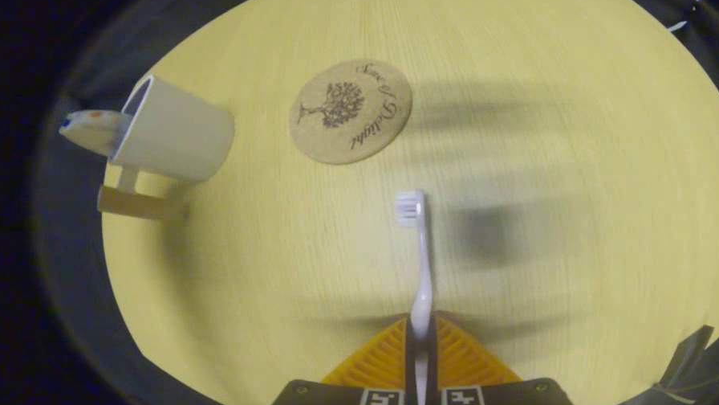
depth to the tabletop at (588, 158) (cm) ... 11.9
the coaster at (351, 111) camera distance (cm) ... 17.8
depth of the toothbrush at (423, 302) (cm) ... 13.7
farther one between the spot at pixel (483, 133) and the spot at pixel (234, 351) ... spot at pixel (234, 351)
the spot at pixel (375, 343) depth value (cm) ... 11.1
sensor-to-spot at pixel (448, 245) distance (cm) ... 14.4
farther from viewpoint the spot at pixel (515, 42) vs the spot at pixel (605, 139) ... spot at pixel (515, 42)
